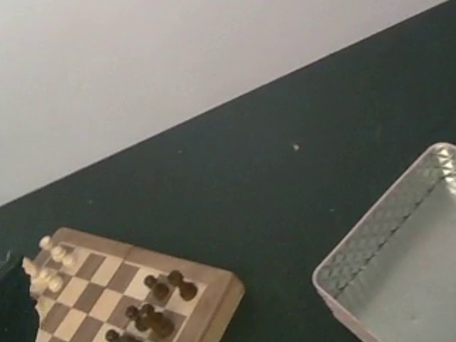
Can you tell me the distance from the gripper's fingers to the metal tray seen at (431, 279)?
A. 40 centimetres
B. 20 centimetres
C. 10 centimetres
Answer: A.
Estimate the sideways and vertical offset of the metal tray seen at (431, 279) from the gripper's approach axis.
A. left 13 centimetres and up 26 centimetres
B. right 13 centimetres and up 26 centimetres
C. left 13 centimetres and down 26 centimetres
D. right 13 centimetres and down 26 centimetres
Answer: D.
